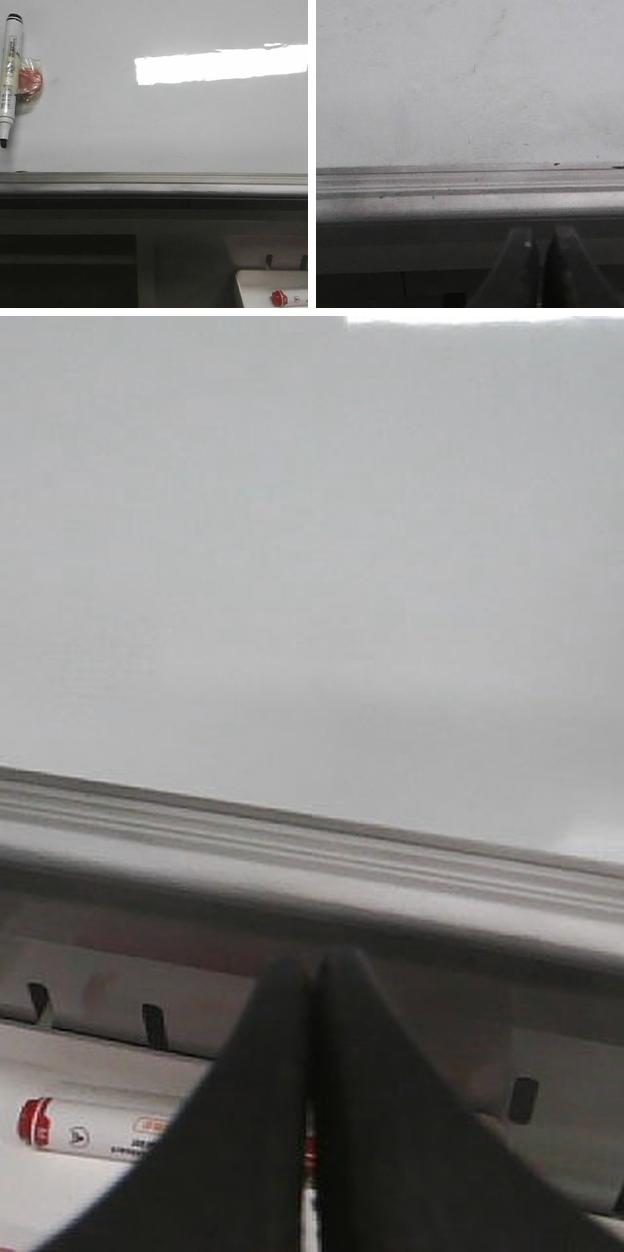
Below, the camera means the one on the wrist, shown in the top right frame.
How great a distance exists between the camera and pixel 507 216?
185 mm

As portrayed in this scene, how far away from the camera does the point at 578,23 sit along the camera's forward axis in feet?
0.656

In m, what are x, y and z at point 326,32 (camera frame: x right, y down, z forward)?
(-0.052, -0.045, 0.204)

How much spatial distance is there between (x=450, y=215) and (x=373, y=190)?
0.027 meters

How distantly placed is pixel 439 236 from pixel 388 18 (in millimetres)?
82

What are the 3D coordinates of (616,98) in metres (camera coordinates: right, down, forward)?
(0.055, -0.021, 0.199)

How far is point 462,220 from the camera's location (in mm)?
186

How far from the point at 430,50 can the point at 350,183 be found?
0.055 metres

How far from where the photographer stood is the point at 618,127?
199mm

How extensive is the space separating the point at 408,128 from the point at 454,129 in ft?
0.054

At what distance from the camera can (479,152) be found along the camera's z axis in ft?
0.658

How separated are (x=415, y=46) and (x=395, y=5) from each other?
0.056 ft

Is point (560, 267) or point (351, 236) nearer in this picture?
point (560, 267)

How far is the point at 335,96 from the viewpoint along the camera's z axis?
204mm

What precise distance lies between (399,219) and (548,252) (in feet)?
0.302

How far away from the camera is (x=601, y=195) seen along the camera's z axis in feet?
0.612

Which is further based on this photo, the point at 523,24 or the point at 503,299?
the point at 523,24

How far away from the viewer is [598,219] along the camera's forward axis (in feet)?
0.614

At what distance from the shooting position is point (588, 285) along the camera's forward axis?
0.287 feet

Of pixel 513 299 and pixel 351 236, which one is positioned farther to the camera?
pixel 351 236

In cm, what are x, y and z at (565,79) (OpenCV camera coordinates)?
(3.6, -2.8, 20.0)
